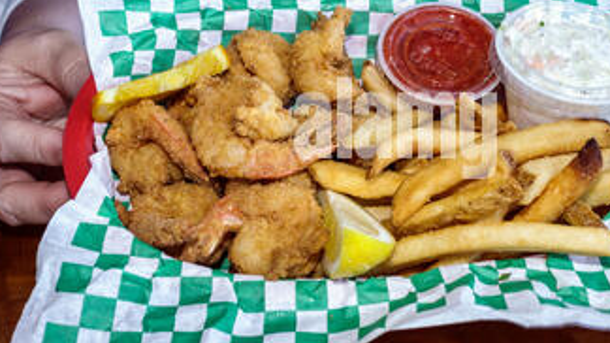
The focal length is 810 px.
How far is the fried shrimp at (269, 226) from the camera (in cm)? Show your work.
Endpoints: (281, 179), (280, 279)
Physical size ≈ 4.2 cm
Size in pixels = √((281 - 280)² + (279 - 179)²) = 100 px
Depth = focal length · physical size / size in pixels = 810 · 4.2 / 100 = 34.0 cm
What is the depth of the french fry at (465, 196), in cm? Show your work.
Endpoints: (399, 235), (512, 158)
Physical size ≈ 5.5 cm
Size in pixels = √((512 - 399)² + (235 - 158)²) = 137 px
Depth = focal length · physical size / size in pixels = 810 · 5.5 / 137 = 32.5 cm
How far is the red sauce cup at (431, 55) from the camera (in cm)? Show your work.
Endpoints: (377, 55), (495, 55)
Physical size ≈ 6.1 cm
Size in pixels = 495 - 377 = 118 px
Depth = focal length · physical size / size in pixels = 810 · 6.1 / 118 = 41.9 cm
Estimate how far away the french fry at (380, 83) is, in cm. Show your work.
Endpoints: (362, 68), (398, 105)
Physical size ≈ 2.5 cm
Size in pixels = √((398 - 362)² + (105 - 68)²) = 52 px
Depth = focal length · physical size / size in pixels = 810 · 2.5 / 52 = 38.9 cm
